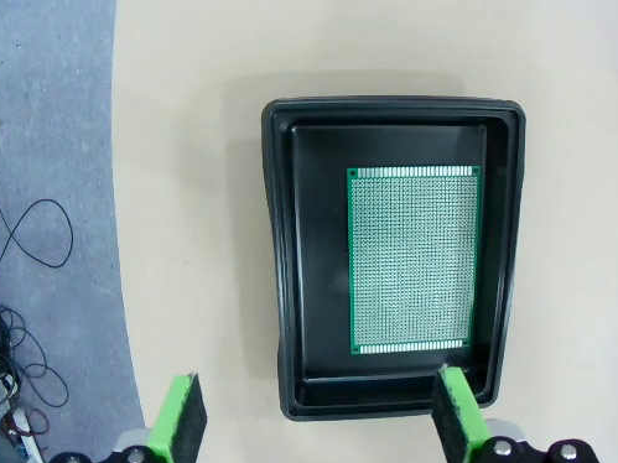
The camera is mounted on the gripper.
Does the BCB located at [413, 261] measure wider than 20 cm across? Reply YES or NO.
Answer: NO
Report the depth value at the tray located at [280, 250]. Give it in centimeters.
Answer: 23.1 cm
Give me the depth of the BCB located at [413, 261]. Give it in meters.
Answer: 0.264 m
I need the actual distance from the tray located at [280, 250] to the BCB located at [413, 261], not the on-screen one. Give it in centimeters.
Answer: 8.4 cm
